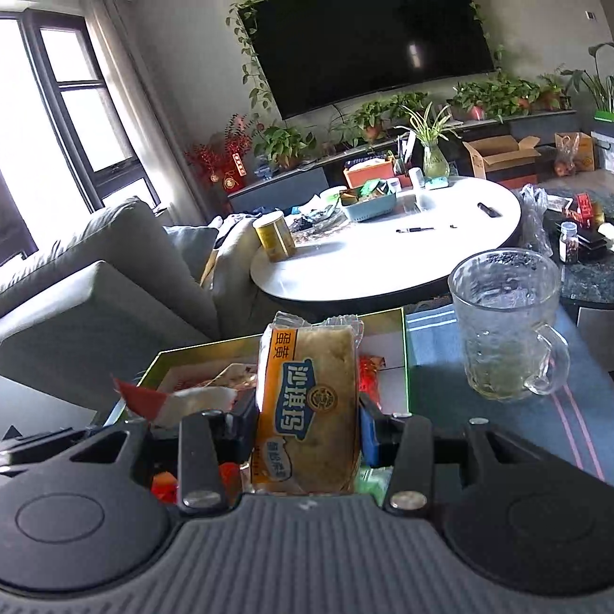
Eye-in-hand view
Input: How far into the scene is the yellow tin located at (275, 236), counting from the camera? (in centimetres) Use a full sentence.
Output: The distance between the lens and the yellow tin located at (275, 236) is 86.6 centimetres.
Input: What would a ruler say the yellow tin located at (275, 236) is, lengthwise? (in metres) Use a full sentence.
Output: Tip to tip, the yellow tin located at (275, 236) measures about 0.124 metres.
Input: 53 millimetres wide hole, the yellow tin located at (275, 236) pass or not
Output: no
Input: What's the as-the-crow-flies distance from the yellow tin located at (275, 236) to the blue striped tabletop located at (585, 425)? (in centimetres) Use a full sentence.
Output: The distance of the yellow tin located at (275, 236) from the blue striped tabletop located at (585, 425) is about 78.6 centimetres.
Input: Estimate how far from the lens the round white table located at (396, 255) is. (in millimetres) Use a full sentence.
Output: The round white table located at (396, 255) is at a depth of 690 millimetres.
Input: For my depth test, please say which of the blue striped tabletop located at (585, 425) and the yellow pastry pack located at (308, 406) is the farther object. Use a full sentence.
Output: Depth comparison of the blue striped tabletop located at (585, 425) and the yellow pastry pack located at (308, 406): the farther is the blue striped tabletop.
